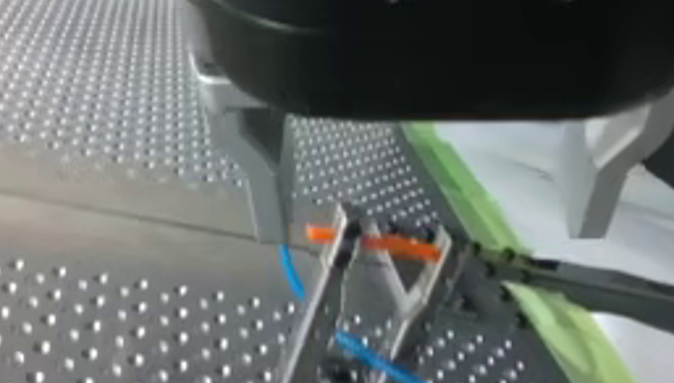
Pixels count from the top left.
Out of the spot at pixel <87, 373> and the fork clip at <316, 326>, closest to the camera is the fork clip at <316, 326>.
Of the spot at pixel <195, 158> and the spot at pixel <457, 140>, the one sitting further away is the spot at pixel <457, 140>.
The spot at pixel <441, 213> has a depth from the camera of 63 cm.
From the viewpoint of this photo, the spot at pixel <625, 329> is 54 cm away.
